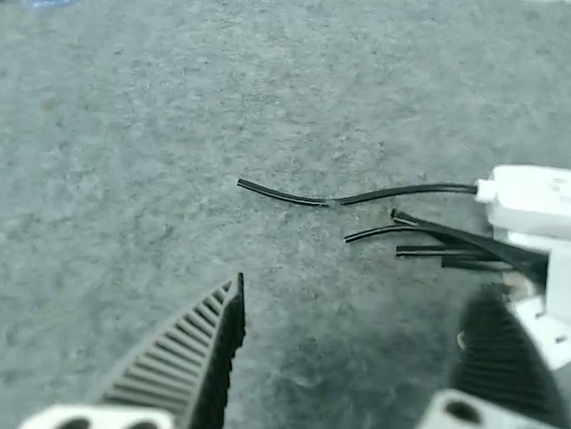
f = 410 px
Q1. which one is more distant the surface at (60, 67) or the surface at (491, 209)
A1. the surface at (60, 67)

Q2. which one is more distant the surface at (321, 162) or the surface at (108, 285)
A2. the surface at (321, 162)

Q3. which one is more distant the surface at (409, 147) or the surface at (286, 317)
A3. the surface at (409, 147)

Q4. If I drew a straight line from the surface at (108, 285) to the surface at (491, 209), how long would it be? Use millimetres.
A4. About 202 millimeters.

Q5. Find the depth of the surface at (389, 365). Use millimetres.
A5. 186 millimeters or so.

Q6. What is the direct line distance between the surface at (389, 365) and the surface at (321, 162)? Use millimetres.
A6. I get 128 millimeters.

